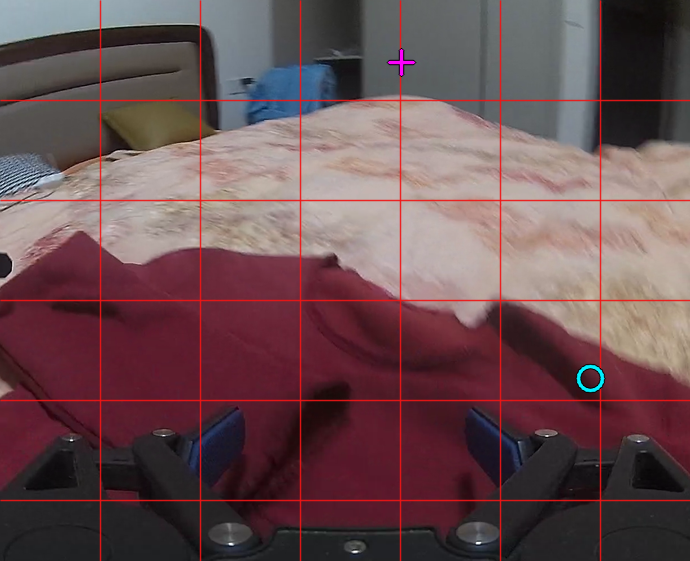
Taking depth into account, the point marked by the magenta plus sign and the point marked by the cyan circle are 279.5 centimeters apart.
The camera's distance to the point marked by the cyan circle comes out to 18.9 centimeters.
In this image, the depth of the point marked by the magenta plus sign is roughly 253.2 centimeters.
